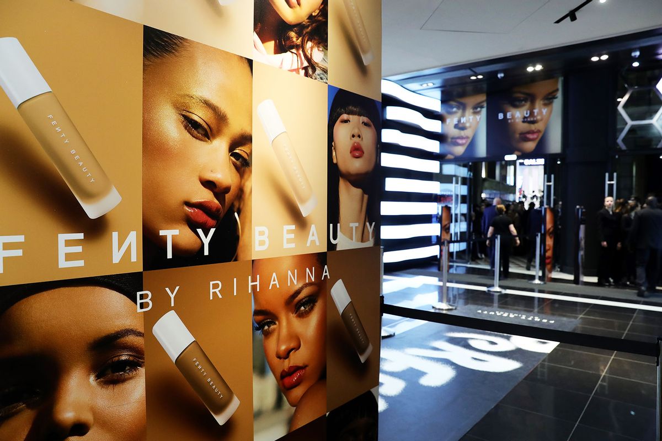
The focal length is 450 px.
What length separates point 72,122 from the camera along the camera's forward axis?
3.82 feet

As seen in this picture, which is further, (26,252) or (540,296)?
(540,296)

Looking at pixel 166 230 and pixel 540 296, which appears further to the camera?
pixel 540 296

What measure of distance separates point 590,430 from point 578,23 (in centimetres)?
597

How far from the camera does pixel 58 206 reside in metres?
1.15

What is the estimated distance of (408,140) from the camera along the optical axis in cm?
1139

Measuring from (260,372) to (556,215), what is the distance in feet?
33.2

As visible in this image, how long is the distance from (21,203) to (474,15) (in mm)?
6525

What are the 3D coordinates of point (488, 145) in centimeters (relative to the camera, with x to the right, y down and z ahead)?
(401, -192, 1158)

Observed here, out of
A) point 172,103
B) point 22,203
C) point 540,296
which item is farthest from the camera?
point 540,296

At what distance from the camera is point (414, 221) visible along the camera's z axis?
11703 mm

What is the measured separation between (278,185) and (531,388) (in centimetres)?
347

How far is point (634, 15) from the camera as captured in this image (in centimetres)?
655

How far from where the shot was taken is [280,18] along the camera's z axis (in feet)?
5.80

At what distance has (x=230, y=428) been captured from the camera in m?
1.63

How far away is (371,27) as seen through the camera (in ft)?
7.67

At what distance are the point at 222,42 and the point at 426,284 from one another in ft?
26.7

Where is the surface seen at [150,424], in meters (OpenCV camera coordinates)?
(-0.54, 0.62, 1.37)

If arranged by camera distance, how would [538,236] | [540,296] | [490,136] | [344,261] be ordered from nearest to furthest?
1. [344,261]
2. [540,296]
3. [538,236]
4. [490,136]

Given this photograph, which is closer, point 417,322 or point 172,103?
point 172,103

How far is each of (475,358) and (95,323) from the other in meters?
4.41

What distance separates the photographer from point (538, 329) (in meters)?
2.42

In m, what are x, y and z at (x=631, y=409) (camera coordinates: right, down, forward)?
(2.43, 1.53, 3.68)
